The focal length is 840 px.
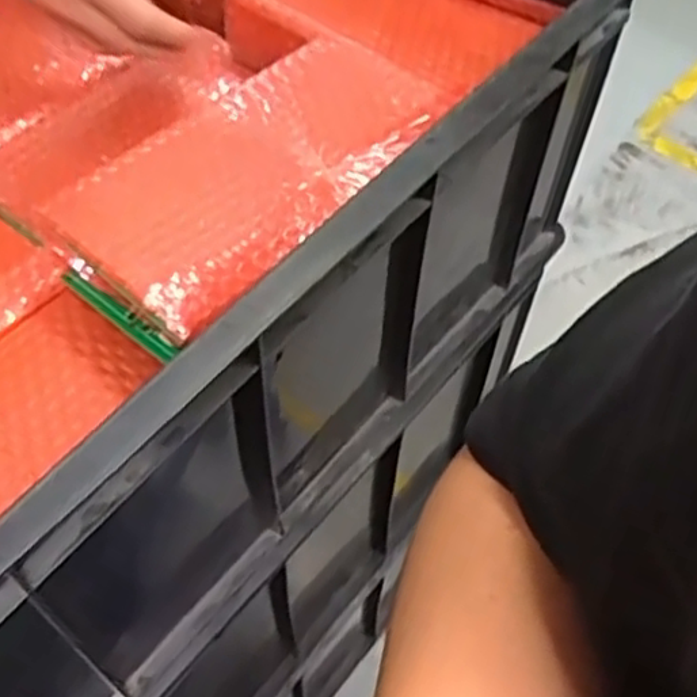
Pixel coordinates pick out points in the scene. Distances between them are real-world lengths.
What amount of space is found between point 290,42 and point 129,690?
0.38m

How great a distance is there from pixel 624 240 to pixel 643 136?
29.9 cm

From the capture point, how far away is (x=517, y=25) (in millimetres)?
516

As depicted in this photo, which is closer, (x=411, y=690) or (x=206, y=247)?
(x=411, y=690)

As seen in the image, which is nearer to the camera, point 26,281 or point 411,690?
point 411,690

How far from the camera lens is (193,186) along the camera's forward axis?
0.41m

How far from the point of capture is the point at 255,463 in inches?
18.03

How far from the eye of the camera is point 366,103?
44.0 centimetres

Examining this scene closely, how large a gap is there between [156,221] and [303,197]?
0.07m

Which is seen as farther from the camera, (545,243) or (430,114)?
(545,243)

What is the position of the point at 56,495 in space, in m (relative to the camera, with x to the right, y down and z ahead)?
(-0.100, 0.050, 0.285)

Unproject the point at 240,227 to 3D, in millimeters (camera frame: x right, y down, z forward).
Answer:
(-49, -56, 386)

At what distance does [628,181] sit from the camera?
1442mm

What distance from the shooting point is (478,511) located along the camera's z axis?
0.30m

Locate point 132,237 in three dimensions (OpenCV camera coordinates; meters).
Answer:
(-0.099, -0.051, 0.385)

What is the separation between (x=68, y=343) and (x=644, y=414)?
0.29 metres

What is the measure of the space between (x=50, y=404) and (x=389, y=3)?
12.54 inches

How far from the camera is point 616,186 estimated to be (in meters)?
1.44

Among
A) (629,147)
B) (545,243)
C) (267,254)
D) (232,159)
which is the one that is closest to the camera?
(267,254)

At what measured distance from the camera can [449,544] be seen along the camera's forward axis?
294 mm

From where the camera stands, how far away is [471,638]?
27.1cm

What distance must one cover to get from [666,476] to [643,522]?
1.8cm

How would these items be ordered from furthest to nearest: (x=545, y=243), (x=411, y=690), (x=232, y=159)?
(x=545, y=243) > (x=232, y=159) > (x=411, y=690)
